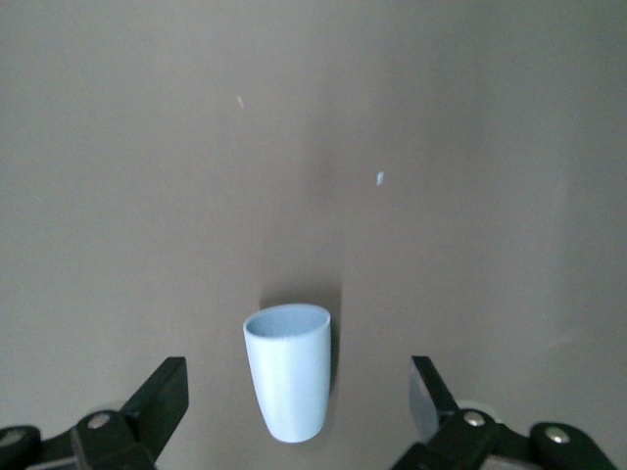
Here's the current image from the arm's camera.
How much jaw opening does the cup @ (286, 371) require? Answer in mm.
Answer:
About 72 millimetres.
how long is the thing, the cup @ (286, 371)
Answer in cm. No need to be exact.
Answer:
It comes to about 12 centimetres.
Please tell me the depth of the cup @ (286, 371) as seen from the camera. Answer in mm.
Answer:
The cup @ (286, 371) sits about 315 millimetres away.
